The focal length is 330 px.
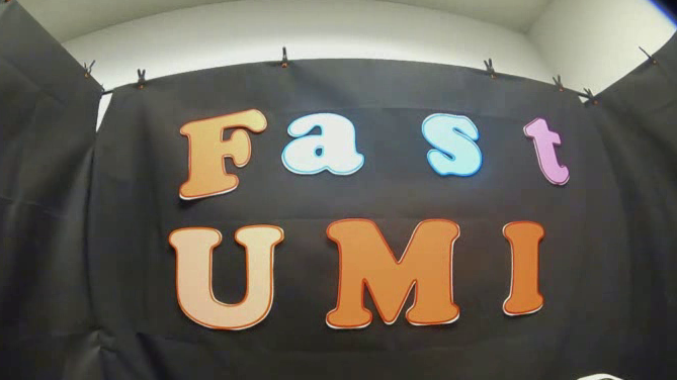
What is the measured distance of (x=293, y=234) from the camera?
837 millimetres

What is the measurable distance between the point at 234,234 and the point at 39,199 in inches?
21.86

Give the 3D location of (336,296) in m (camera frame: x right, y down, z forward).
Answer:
(0.000, 0.306, 0.782)

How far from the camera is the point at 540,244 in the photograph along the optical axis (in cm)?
87.2

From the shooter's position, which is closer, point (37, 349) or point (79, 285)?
point (37, 349)

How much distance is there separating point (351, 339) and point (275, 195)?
1.588 feet

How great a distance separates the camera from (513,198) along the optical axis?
0.916 m

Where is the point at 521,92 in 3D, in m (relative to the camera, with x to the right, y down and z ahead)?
(0.730, -0.468, 1.081)

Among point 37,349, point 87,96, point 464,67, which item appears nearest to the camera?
point 37,349

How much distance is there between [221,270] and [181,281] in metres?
0.123

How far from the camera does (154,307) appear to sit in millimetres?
742

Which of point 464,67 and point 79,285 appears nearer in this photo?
point 79,285

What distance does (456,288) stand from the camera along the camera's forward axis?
807mm

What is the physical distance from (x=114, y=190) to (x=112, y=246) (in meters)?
0.204

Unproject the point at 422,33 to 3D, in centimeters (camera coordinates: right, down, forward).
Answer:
(38.6, -77.2, 121.3)

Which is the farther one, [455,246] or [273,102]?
[273,102]

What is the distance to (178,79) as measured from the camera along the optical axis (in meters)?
1.035

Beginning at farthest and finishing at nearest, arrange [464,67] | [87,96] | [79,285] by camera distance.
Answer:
[464,67] > [87,96] > [79,285]

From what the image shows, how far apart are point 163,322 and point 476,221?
95.2 cm

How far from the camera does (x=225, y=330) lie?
732 mm

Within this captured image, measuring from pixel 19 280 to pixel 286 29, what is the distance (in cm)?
131.6

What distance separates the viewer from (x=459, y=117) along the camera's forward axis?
3.286 feet

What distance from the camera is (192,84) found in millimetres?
1029
